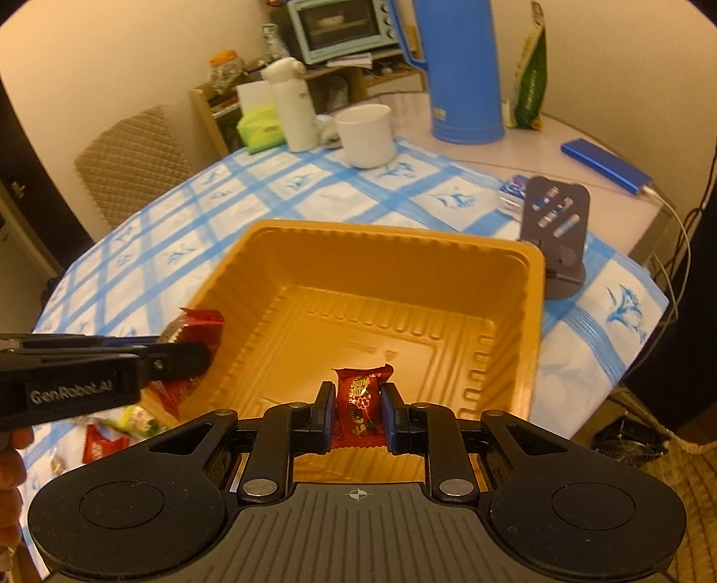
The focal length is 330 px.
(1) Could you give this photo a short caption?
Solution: A gripper holds a small red packet over a yellow-orange tray on a cloth-covered table.
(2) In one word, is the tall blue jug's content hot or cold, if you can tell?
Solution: Unknown
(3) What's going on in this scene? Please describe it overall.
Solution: A black gripper holds a shiny red packet in front of a yellow-orange plastic tray, while another dark gripper reaches in from the left with a red wrapped item. The table has a blue and white checked cloth, with a white mug, a white bottle and a tall blue jug toward the back. A quilted chair back and a toaster oven are visible in the background.
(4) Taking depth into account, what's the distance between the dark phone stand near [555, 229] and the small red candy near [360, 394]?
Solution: 21.8 cm.
